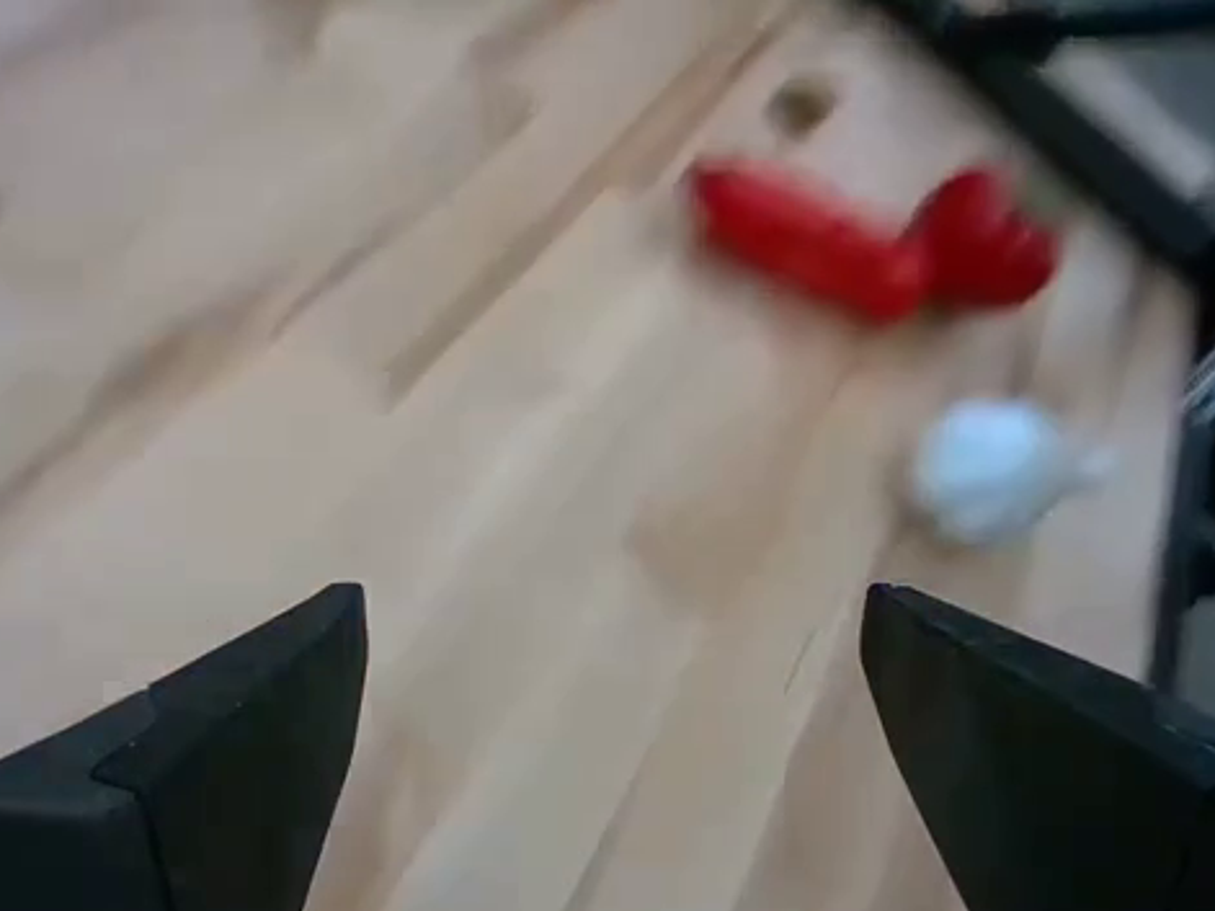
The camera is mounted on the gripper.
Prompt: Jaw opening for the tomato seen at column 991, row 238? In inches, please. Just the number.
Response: 2.6

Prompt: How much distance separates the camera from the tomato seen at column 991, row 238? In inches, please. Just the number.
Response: 14.5

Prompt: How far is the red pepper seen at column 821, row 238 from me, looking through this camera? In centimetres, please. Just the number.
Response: 35.8

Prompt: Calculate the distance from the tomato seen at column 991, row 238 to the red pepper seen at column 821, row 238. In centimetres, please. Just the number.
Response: 8.1

